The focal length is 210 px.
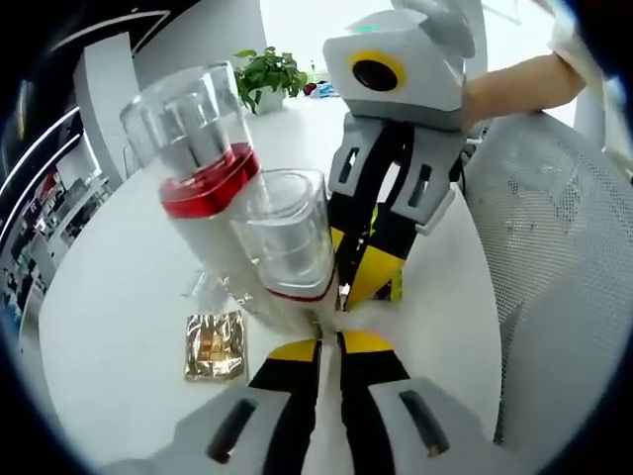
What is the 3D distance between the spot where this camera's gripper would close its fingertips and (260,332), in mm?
58

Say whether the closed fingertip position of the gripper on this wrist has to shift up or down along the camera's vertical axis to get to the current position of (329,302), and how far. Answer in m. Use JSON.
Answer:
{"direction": "up", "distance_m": 0.021}

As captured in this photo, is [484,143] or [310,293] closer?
[310,293]

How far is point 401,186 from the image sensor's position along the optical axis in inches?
4.50

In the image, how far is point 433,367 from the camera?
0.365 feet

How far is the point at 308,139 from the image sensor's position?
1.425 ft

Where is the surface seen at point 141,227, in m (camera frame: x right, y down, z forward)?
(-0.346, -0.020, 0.294)

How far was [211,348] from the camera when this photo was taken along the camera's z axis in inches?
5.50

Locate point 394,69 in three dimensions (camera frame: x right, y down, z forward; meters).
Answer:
(0.034, -0.079, 0.070)

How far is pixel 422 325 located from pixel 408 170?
0.367 ft

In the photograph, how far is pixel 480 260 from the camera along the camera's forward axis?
0.163 metres

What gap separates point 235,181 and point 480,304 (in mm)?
195

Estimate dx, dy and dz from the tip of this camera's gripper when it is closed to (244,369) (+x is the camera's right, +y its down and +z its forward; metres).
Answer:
(-0.055, 0.049, 0.004)

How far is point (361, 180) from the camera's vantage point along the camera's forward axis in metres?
0.130

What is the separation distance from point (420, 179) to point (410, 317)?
0.334ft

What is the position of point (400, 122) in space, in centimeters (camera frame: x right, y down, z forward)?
(4.9, -7.2, 11.0)

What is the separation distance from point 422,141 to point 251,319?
0.592ft

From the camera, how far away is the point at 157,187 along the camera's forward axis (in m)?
0.417

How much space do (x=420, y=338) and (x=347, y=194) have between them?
0.117 metres

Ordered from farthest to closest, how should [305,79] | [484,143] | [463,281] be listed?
[305,79], [484,143], [463,281]

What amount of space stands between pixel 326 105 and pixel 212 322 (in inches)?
33.73

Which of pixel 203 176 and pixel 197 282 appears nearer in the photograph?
pixel 203 176

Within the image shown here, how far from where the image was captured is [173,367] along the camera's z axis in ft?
0.411

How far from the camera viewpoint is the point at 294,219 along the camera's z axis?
5.4 cm

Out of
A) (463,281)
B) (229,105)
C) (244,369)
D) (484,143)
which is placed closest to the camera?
(229,105)

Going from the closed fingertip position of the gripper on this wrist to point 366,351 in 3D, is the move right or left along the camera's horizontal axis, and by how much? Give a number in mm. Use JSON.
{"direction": "right", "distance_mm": 22}

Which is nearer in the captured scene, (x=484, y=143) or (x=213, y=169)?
(x=213, y=169)
